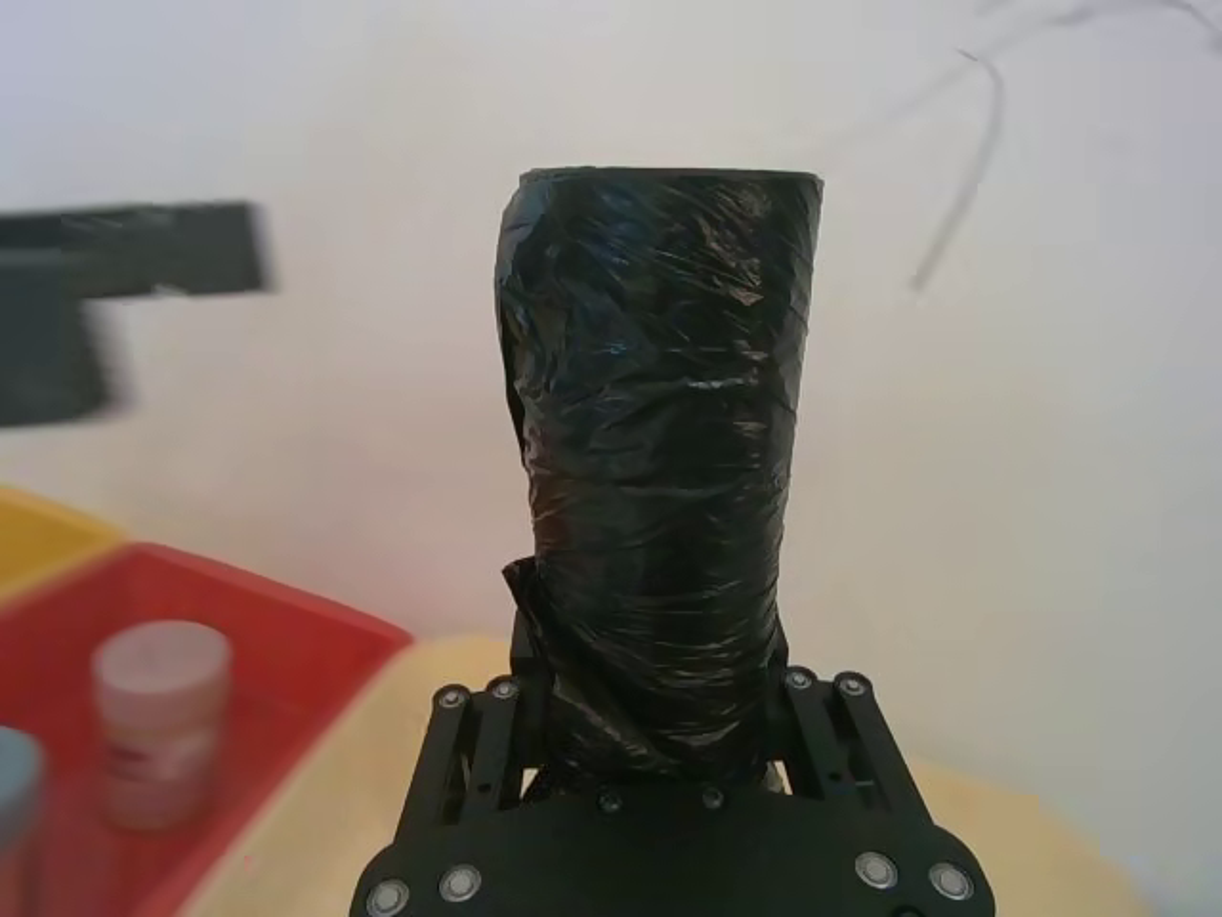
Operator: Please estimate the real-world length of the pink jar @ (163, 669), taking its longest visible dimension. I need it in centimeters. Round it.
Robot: around 9 cm
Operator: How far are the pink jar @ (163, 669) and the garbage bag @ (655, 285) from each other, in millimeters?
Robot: around 315 mm
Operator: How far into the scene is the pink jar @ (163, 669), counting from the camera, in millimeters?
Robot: around 319 mm
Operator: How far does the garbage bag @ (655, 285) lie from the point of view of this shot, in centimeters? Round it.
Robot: around 10 cm
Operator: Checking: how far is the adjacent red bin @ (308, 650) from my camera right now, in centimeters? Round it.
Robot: around 41 cm
